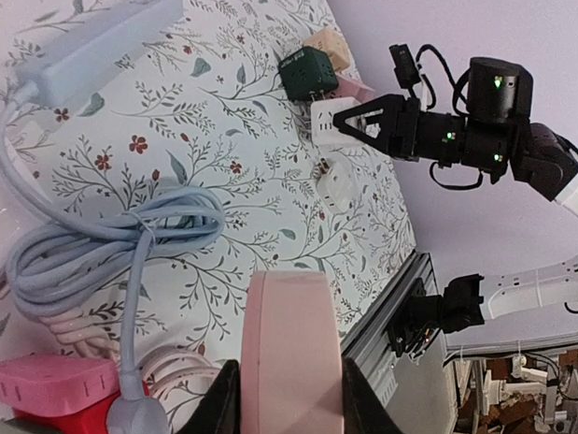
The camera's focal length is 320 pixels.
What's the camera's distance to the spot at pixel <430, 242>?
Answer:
72.0 centimetres
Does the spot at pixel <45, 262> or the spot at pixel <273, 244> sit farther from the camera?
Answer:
the spot at pixel <273, 244>
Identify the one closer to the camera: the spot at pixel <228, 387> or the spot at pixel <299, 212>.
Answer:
the spot at pixel <228, 387>
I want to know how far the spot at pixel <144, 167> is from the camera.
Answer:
23.6 centimetres
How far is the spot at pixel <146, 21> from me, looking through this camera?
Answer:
20.8 centimetres
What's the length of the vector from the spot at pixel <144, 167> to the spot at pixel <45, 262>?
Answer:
12.0 centimetres
